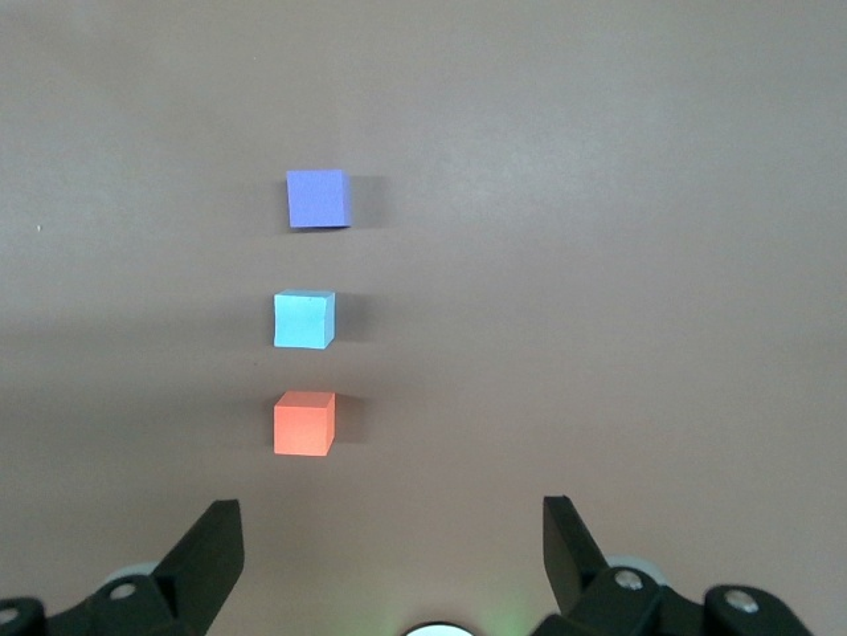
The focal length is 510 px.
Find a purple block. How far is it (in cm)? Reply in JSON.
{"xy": [318, 199], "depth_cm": 55.8}
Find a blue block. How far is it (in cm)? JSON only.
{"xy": [305, 321], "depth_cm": 57.6}
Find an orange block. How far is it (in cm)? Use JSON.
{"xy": [305, 422], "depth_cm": 60.4}
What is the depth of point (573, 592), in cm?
12.0
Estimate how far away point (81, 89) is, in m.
0.589
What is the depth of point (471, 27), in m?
0.577
